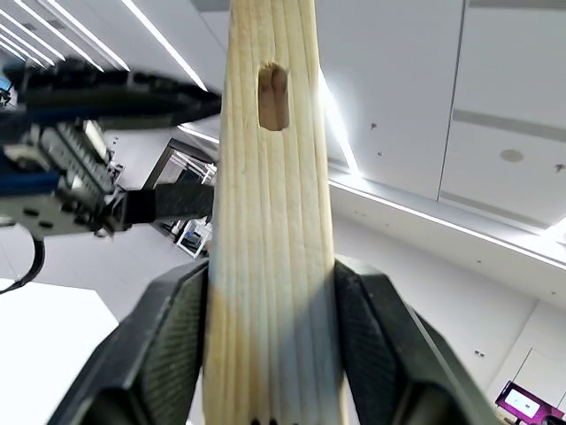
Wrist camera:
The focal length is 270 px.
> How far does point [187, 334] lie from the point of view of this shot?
2.8 inches
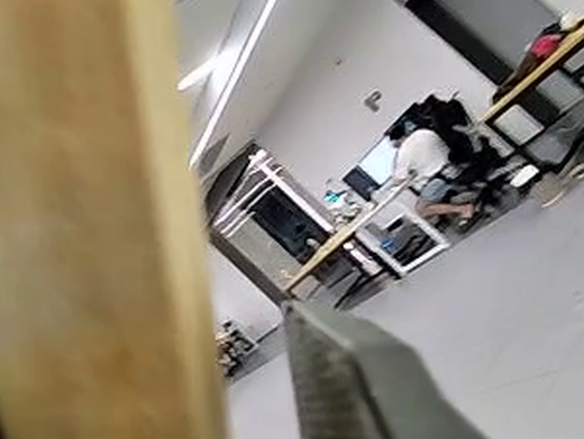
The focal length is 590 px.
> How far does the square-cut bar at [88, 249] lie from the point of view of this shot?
2.7 inches
